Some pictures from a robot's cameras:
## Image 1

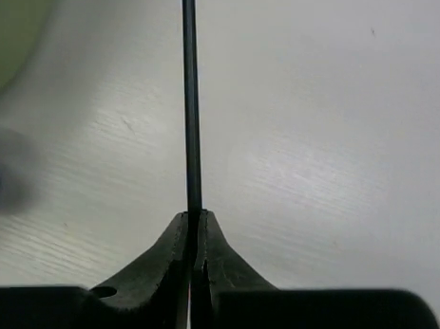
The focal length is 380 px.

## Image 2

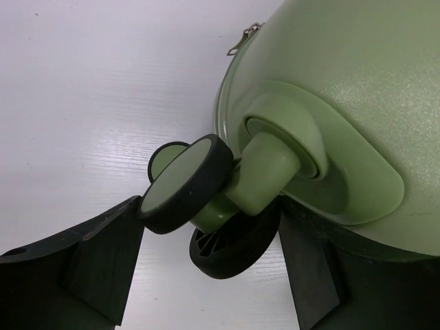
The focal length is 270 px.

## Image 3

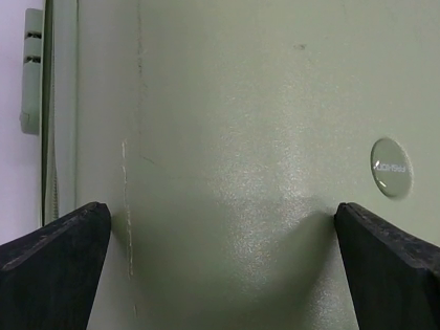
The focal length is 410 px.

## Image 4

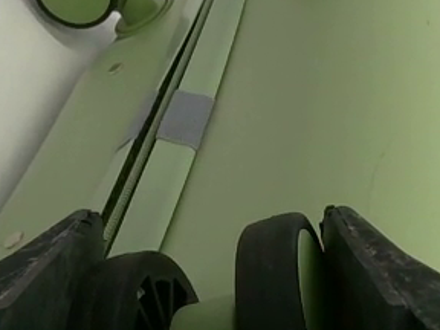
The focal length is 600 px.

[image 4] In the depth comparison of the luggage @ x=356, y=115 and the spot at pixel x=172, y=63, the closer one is the luggage @ x=356, y=115.
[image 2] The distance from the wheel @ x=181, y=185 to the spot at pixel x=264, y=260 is 9.6 in.
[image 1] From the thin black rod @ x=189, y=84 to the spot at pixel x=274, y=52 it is 2.5 in.
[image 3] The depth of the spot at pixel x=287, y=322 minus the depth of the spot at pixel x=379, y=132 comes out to -1.4 in.
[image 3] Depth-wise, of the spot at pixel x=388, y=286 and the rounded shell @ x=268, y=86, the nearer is the spot at pixel x=388, y=286.
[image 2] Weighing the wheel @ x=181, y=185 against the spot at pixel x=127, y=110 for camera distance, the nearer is the wheel @ x=181, y=185.
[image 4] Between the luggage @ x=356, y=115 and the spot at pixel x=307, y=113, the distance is 0.8 in.
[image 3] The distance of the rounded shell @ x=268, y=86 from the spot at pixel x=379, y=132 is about 2.4 in.
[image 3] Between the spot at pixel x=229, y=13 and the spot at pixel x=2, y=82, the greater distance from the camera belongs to the spot at pixel x=2, y=82.
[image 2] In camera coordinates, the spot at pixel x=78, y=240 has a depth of 3.2 in.
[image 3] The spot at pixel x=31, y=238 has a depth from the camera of 4.3 in.
